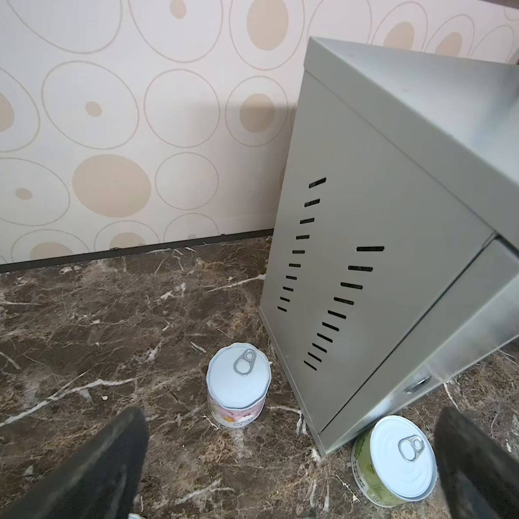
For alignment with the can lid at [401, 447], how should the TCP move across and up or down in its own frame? Go 0.126 m to the right and 0.232 m down.
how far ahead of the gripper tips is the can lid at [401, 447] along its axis About 0.138 m along the axis.
